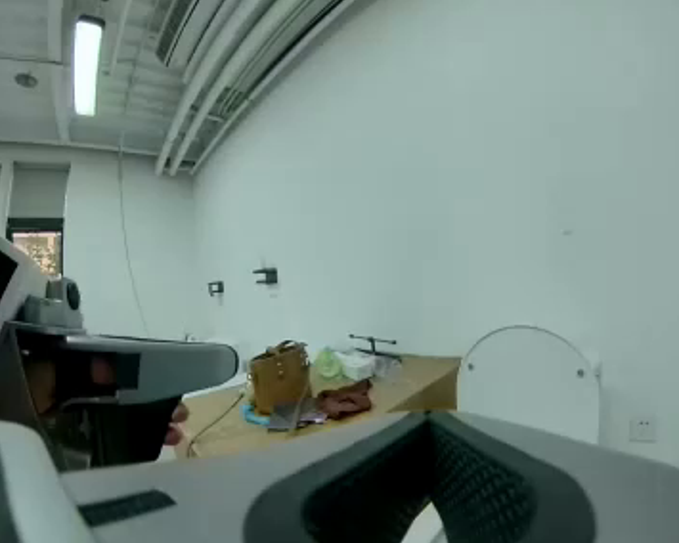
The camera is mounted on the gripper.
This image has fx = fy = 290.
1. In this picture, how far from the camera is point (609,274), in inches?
approximately 21.8 in
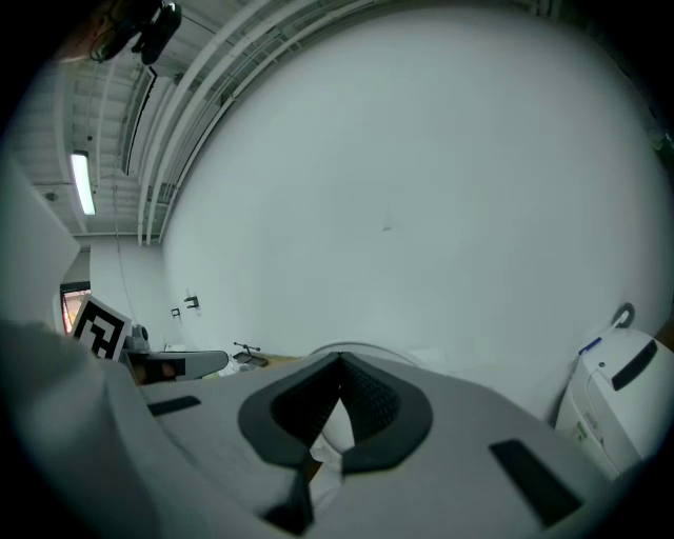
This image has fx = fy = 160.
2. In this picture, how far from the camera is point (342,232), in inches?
approximately 19.9 in
